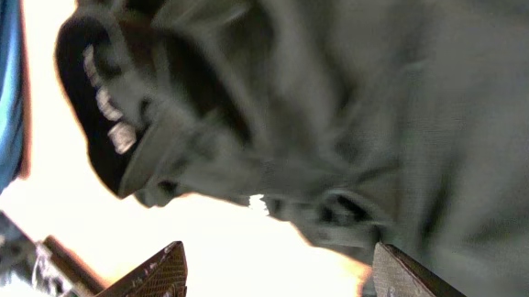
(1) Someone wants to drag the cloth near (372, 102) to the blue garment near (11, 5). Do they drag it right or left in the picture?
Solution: Left
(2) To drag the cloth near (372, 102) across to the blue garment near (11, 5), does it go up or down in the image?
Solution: Up
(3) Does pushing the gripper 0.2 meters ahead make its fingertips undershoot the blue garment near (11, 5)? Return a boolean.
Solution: True
